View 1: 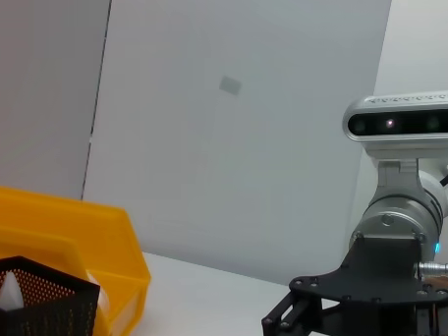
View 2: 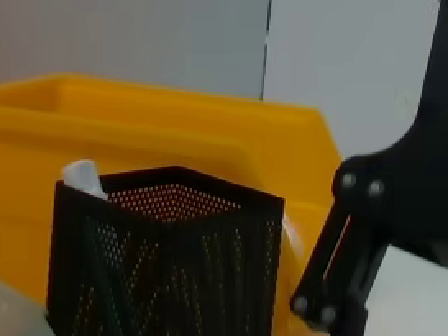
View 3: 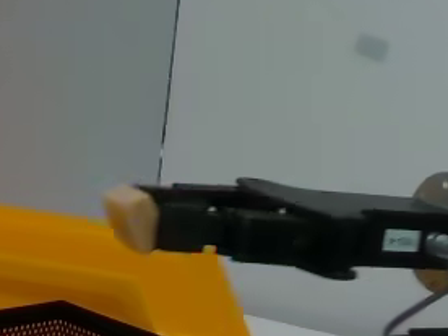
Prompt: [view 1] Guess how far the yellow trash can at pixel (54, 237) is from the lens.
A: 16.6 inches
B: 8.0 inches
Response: A

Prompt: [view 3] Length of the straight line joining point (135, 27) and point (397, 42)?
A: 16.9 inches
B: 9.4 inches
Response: B

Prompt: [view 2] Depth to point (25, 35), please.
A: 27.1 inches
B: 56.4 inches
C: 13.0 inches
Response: A

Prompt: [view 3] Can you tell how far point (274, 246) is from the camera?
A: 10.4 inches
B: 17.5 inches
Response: B

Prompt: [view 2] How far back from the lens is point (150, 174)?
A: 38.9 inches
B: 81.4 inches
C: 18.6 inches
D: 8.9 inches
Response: C

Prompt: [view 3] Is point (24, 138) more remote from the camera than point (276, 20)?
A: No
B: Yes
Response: A

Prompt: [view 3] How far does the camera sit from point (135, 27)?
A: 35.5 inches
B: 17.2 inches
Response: A

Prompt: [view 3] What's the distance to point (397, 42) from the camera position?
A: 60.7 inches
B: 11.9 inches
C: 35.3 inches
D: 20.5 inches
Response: C

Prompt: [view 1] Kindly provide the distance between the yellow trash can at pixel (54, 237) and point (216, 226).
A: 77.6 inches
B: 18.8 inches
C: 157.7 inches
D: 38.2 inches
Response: B

